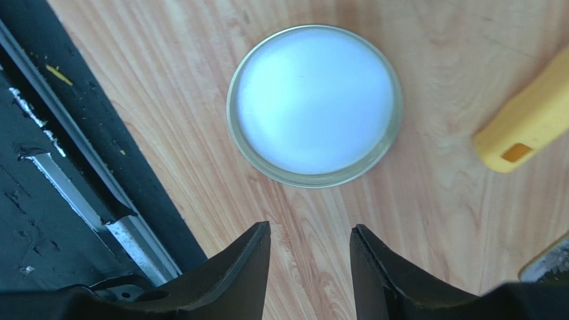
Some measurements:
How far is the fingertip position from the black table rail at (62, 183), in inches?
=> About 6.0 inches straight-line.
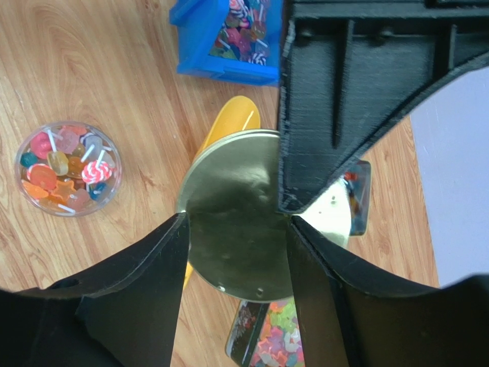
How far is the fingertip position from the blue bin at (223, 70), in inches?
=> About 9.3 inches straight-line.
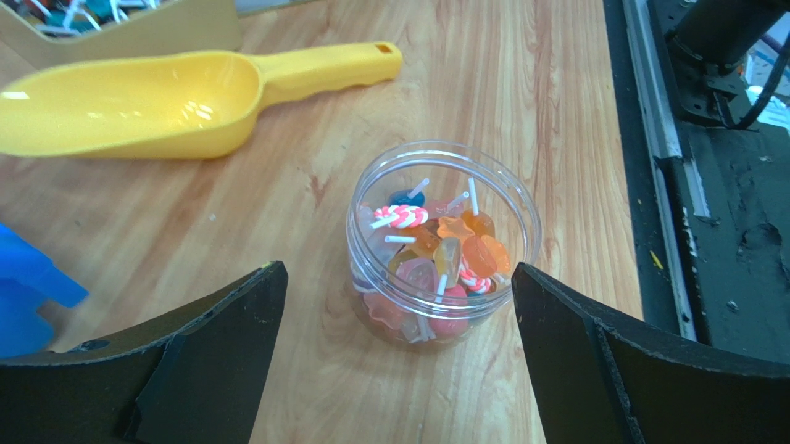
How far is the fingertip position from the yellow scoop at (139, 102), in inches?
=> About 6.9 inches straight-line.
